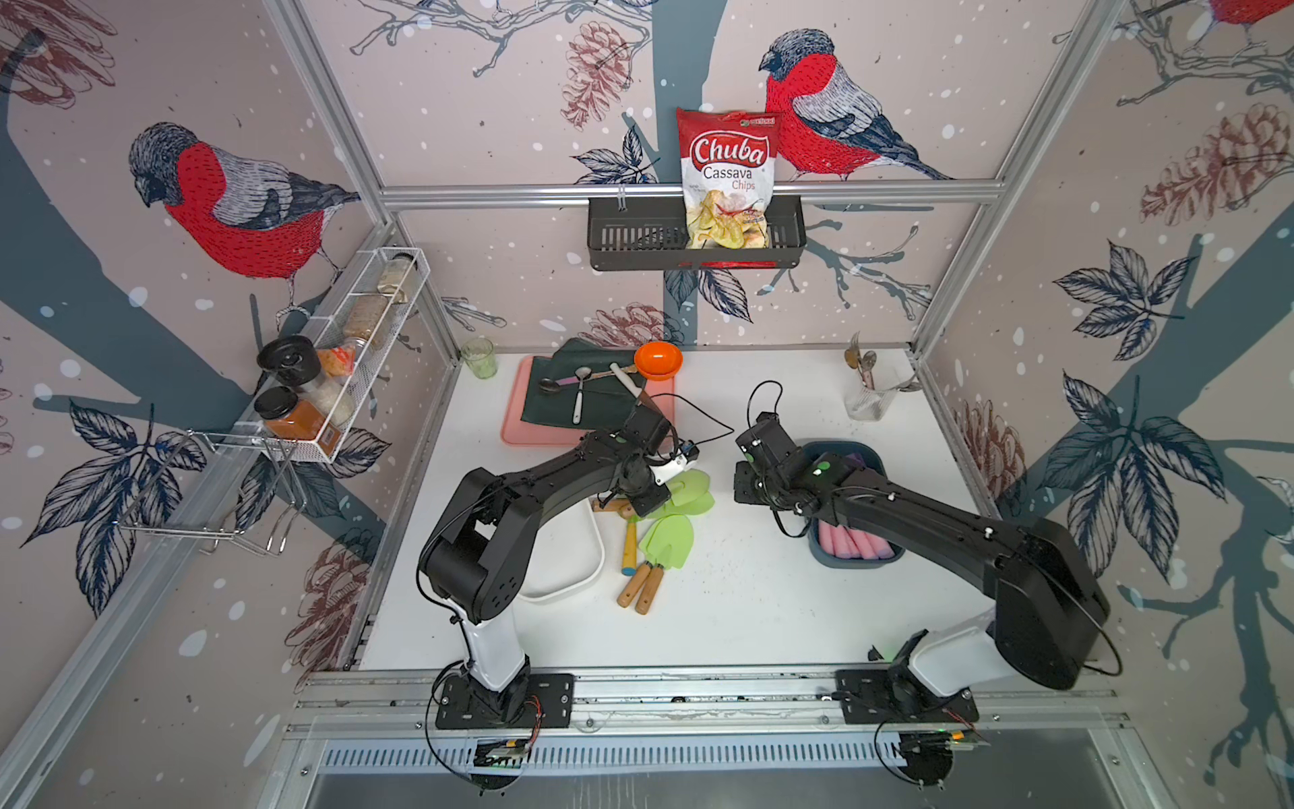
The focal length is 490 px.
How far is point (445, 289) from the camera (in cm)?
114.5
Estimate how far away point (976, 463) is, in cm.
106.3
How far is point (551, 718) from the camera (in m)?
0.729
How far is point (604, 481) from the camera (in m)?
0.636
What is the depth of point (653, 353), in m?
1.157
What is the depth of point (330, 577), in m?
0.831
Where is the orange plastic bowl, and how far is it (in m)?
(656, 359), 1.171 m
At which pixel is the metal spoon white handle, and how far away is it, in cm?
(582, 373), 117.1 cm
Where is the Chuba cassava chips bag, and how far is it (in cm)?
(730, 200), 85.0 cm
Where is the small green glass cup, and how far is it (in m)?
(480, 352), 1.179 m
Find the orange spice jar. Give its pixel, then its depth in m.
(284, 413), 0.600 m
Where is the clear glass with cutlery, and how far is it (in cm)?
(864, 402), 104.2 cm
